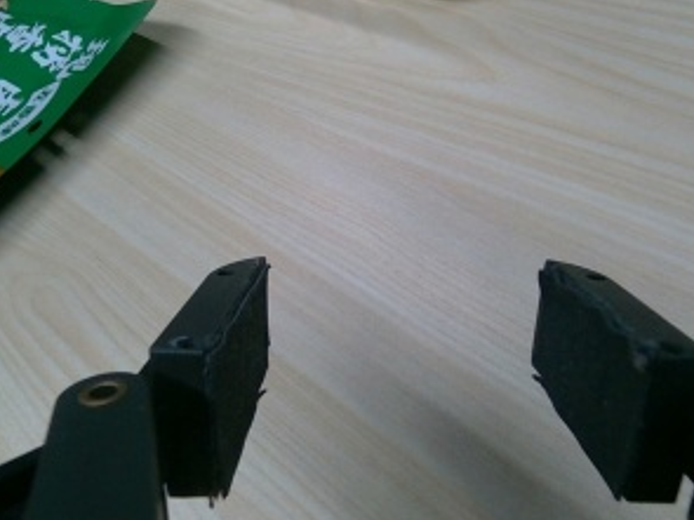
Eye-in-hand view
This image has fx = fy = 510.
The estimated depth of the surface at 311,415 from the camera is 14.6 centimeters.
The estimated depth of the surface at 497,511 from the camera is 12.5 centimeters.
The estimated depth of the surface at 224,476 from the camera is 7.4 centimeters.
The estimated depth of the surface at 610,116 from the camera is 17.4 centimeters.
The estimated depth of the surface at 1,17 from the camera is 27.4 centimeters.
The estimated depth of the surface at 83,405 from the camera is 6.3 centimeters.
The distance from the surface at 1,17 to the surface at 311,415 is 27.9 centimeters.
